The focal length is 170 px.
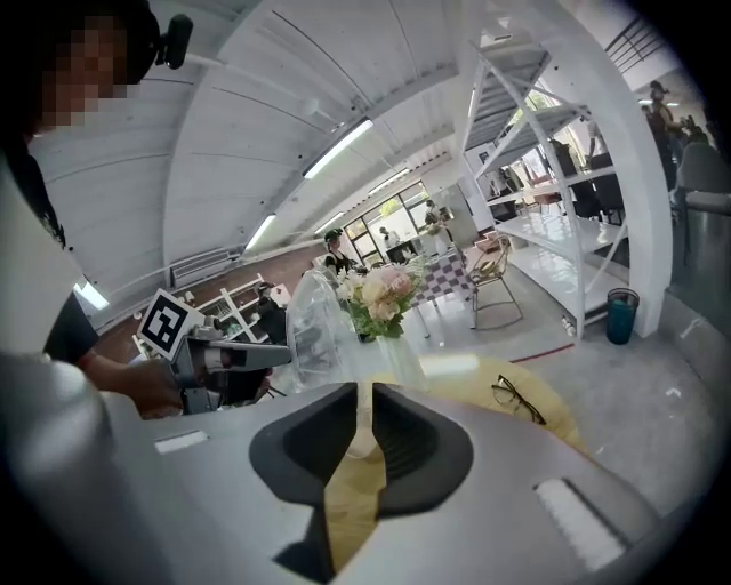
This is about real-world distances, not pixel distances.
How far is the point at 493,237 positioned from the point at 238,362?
4853 millimetres

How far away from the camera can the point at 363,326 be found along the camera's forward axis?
32.4 centimetres

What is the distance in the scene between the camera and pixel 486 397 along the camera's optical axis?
0.297m

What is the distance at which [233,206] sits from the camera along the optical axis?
2225mm

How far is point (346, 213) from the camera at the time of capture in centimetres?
445.7

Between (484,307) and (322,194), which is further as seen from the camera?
(322,194)

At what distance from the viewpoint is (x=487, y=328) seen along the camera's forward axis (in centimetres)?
142.3

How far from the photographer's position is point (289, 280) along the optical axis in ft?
16.227

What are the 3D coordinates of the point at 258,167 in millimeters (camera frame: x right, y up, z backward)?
(-1444, 1772, -1799)

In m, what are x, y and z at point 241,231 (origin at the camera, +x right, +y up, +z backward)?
(-2.645, 1.418, -3.112)

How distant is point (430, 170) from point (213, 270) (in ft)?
20.459

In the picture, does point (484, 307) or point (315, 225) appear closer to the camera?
point (484, 307)

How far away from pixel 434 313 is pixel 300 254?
4.597 m

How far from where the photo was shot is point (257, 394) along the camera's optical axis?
0.205 metres

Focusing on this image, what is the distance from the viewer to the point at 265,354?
0.187 meters

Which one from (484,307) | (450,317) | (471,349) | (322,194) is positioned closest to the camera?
(471,349)

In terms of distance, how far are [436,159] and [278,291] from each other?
18.846 ft
